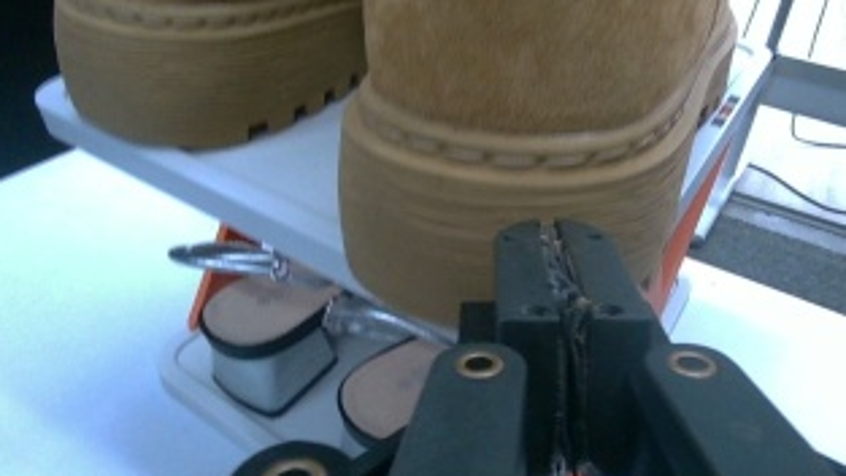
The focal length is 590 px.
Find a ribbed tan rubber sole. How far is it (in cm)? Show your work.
Position in the image: (187, 77)
Endpoints: (206, 148), (210, 7)
Span in the image = √((210 - 206)² + (148 - 7)²) = 141 px
Physical span ≈ 4.5 cm
Depth = focal length · physical span / span in the image = 590 · 4.5 / 141 = 18.8 cm
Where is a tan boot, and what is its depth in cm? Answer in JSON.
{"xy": [550, 28], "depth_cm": 11.9}
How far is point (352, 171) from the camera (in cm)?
13.5
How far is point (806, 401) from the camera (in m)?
0.341
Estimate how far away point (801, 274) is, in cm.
142.9
